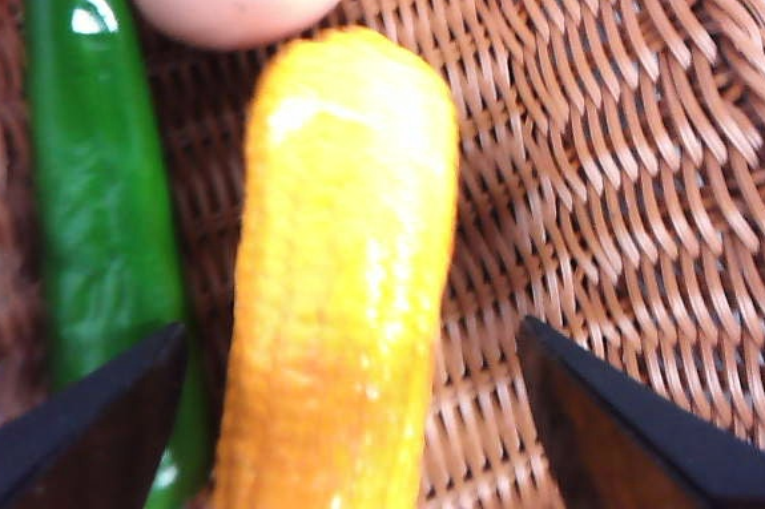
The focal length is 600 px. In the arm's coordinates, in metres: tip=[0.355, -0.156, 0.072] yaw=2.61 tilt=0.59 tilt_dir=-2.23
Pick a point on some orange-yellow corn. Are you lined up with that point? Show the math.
Orange-yellow corn: pixel (345, 271)
Going straight down, the gripper lands at: (359, 335)
Gap right in the image ≈ -0.003 m
Gap up in the image ≈ 0.012 m
Image right, in the arm's axes = (cos(yaw), sin(yaw)) = (cos(2.61), sin(2.61)) = (-0.862, 0.507)
Image up, in the arm's axes = (-sin(yaw), cos(yaw)) = (-0.507, -0.862)
Move = gap right × image right + gap up × image up = -0.003 × (-0.862, 0.507) + 0.012 × (-0.507, -0.862) = (-0.003, -0.012) m
Goal = tip + move = (0.355, -0.156) + (-0.003, -0.012) = (0.352, -0.168) m
Distance to move = √((-0.003)² + (-0.012)²) = 0.012 m
Lined up (within 0.02 m)? 0.012 < 0.02, so yes
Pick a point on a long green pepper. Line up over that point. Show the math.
Long green pepper: pixel (99, 165)
Going straight down, the gripper lands at: (359, 335)
Gap right in the image ≈ -0.057 m
Gap up in the image ≈ 0.037 m
Image right, in the arm's axes = (cos(yaw), sin(yaw)) = (cos(2.61), sin(2.61)) = (-0.862, 0.507)
Image up, in the arm's axes = (-sin(yaw), cos(yaw)) = (-0.507, -0.862)
Move = gap right × image right + gap up × image up = -0.057 × (-0.862, 0.507) + 0.037 × (-0.507, -0.862) = (0.030, -0.061) m
Goal = tip + move = (0.355, -0.156) + (0.030, -0.061) = (0.385, -0.217) m
Distance to move = √(0.030² + (-0.061)²) = 0.068 m
Lined up to begin with (within 0.02 m)? 0.068 ≥ 0.02, so no
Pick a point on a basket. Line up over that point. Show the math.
Basket: pixel (611, 137)
Going straight down, the gripper lands at: (359, 335)
Gap right in the image ≈ 0.068 m
Gap up in the image ≈ 0.049 m
Image right, in the arm's axes = (cos(yaw), sin(yaw)) = (cos(2.61), sin(2.61)) = (-0.862, 0.507)
Image up, in the arm's axes = (-sin(yaw), cos(yaw)) = (-0.507, -0.862)
Move = gap right × image right + gap up × image up = 0.068 × (-0.862, 0.507) + 0.049 × (-0.507, -0.862) = (-0.083, -0.008) m
Goal = tip + move = (0.355, -0.156) + (-0.083, -0.008) = (0.272, -0.164) m
Distance to move = √((-0.083)² + (-0.008)²) = 0.083 m
Lined up to begin with (within 0.02 m)? 0.083 ≥ 0.02, so no
